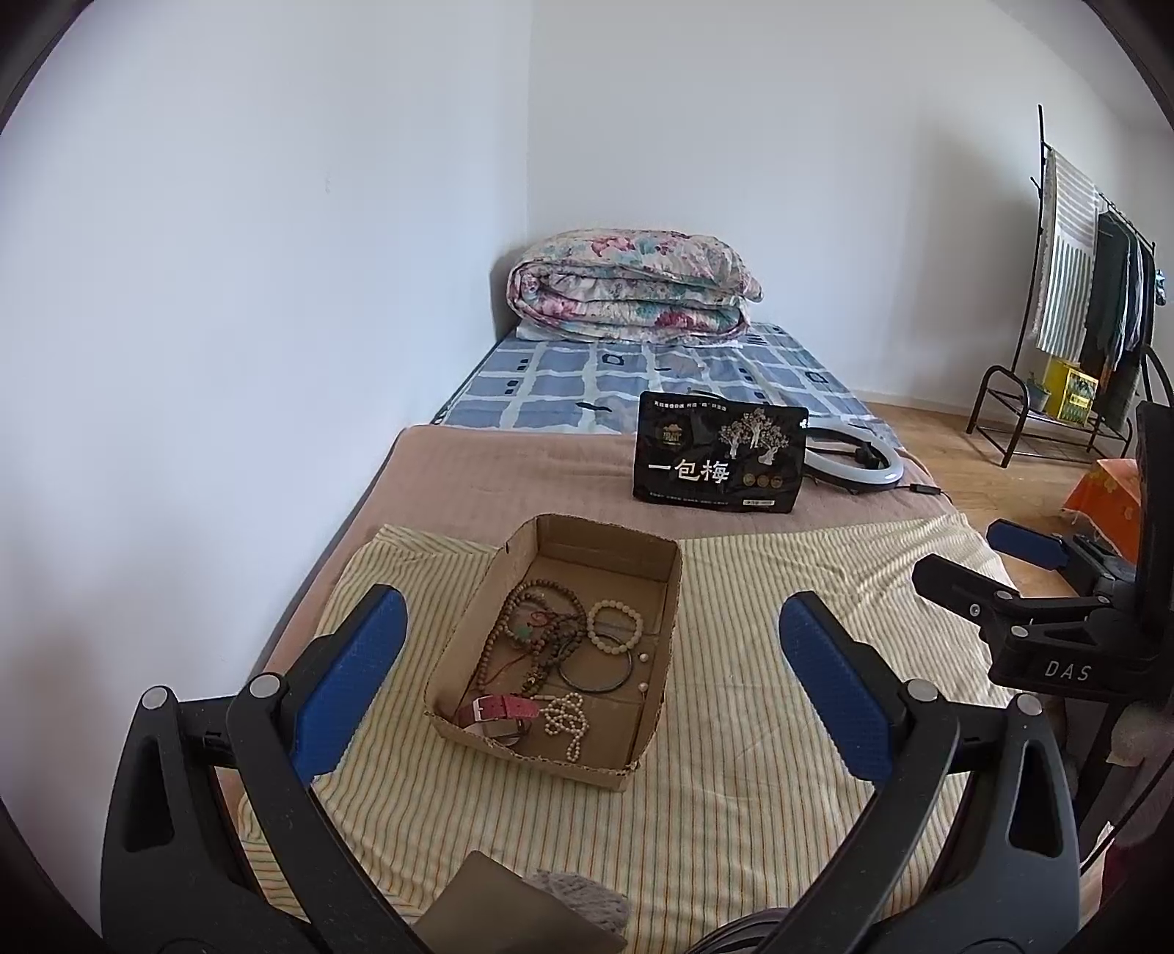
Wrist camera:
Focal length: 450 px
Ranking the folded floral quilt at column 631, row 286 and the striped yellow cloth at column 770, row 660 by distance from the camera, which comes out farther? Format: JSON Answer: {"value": "folded floral quilt"}
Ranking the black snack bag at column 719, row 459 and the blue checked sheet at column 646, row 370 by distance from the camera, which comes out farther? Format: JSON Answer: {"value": "blue checked sheet"}
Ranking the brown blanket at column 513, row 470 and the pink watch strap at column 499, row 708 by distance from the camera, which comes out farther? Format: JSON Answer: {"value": "brown blanket"}
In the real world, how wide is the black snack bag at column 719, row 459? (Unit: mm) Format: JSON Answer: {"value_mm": 150}
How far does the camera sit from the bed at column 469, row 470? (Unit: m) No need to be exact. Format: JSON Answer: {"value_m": 0.67}
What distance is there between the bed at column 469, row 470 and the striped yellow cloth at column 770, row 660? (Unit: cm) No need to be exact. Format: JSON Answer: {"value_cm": 49}
